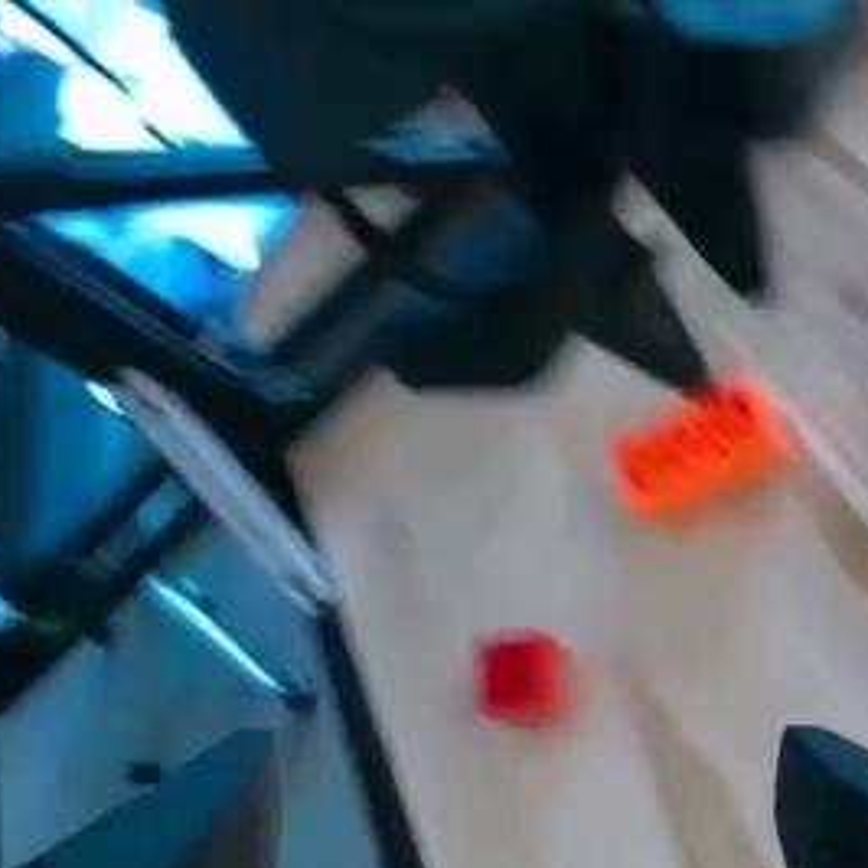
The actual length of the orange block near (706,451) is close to 6.8 cm.
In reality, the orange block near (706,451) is 3.9 cm wide.
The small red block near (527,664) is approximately 3.8 cm in width.
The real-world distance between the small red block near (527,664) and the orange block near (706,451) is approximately 11.1 cm.
